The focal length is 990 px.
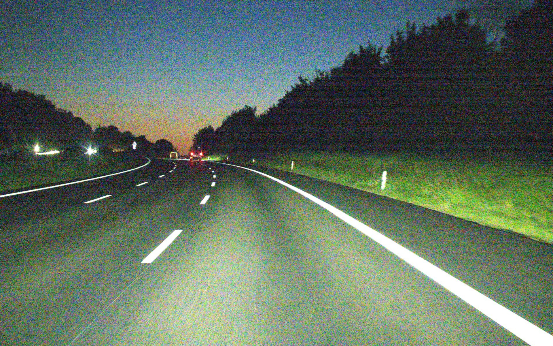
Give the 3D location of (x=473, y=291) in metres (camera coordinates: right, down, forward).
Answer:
(2.31, 1.40, 11.44)

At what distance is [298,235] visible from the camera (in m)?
19.0

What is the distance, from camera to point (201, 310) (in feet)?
32.2

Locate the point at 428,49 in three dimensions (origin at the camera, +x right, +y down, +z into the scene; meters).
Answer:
(10.21, -7.92, 65.53)

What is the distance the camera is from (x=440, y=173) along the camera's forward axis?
134ft

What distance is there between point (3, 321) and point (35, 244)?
26.9 feet

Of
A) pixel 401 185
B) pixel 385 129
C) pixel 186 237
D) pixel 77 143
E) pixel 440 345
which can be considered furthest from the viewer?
pixel 77 143

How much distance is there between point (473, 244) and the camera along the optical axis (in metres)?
17.3

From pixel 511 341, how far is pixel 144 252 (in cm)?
853

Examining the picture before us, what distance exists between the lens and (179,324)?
9028 millimetres

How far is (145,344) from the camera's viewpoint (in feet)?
26.3

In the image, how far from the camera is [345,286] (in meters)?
11.7

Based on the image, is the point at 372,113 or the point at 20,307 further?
the point at 372,113

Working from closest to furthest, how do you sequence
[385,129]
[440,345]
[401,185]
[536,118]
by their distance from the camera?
[440,345], [536,118], [401,185], [385,129]

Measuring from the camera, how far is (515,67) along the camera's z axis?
3915cm

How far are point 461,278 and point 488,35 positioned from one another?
50505 millimetres

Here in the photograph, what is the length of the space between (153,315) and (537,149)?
25788mm

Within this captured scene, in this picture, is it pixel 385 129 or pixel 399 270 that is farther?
pixel 385 129

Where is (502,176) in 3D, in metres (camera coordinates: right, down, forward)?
(7.97, 0.23, 34.57)

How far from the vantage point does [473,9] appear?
64.3 metres

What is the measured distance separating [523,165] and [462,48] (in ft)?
95.1

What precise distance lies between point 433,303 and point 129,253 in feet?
21.6

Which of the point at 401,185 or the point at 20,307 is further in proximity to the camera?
the point at 401,185
